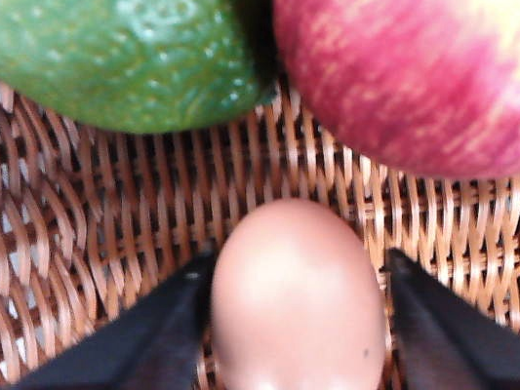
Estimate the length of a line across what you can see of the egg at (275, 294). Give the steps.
Real size ≈ 4.0 cm
Opposite edges: (212, 294), (380, 294)
Size in the image = 380 − 212 = 168 px
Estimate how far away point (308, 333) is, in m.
0.093
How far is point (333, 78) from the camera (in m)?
0.065
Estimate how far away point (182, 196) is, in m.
0.128
